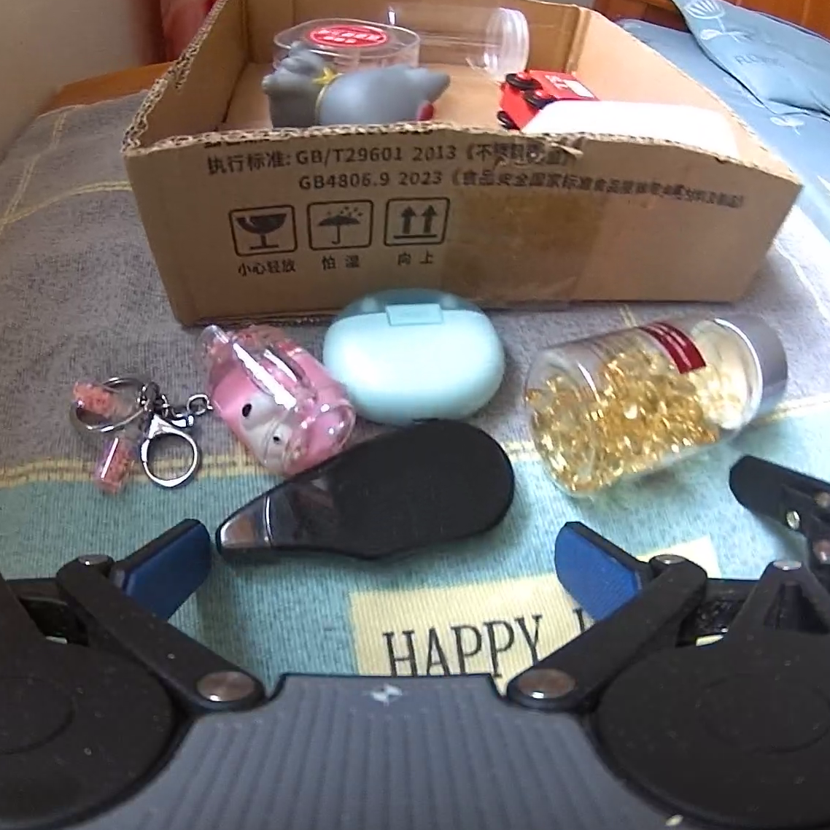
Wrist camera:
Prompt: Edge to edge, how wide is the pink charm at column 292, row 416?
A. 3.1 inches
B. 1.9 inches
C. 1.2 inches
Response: C. 1.2 inches

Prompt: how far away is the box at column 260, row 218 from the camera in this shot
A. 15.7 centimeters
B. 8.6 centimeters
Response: A. 15.7 centimeters

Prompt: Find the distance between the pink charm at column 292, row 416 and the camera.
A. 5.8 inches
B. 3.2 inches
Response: A. 5.8 inches

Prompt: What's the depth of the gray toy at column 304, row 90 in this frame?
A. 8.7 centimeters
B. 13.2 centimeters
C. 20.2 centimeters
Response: C. 20.2 centimeters

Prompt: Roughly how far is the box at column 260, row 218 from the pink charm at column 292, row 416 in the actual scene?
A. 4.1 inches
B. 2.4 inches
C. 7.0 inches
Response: B. 2.4 inches

